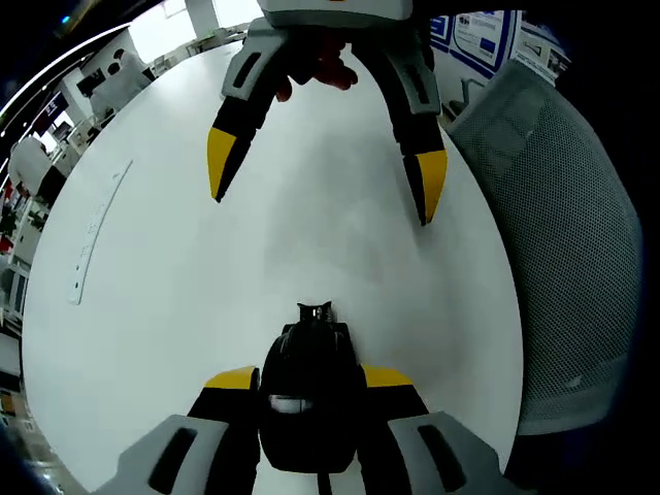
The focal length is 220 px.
Let me know the depth of the black tape measure at [309, 386]. Answer in a sentence.

The black tape measure at [309, 386] sits about 3.0 inches away.

From this vantage point, how far off is pixel [454, 213]? Tell me briefly.

About 7.7 inches.

Figure out whether pixel [303, 153] or pixel [463, 230] is nearer the camera. Tell me briefly.

Going with pixel [463, 230].

Along the viewing direction, how far away is pixel [220, 160]? Tell me briefly.

Around 4.7 inches.

distance from camera to pixel [461, 122]? Tell me briefly.

Roughly 9.0 inches from the viewpoint.

how far is it pixel [220, 160] to the black tape measure at [309, 386]
Tell me briefly.

Somewhere around 5.3 inches.

Camera-to-pixel [175, 287] range? Answer in a sentence.

Its depth is about 7.4 inches.

Depth reading at pixel [503, 258]? Tell me briefly.

Maybe 6.8 inches.

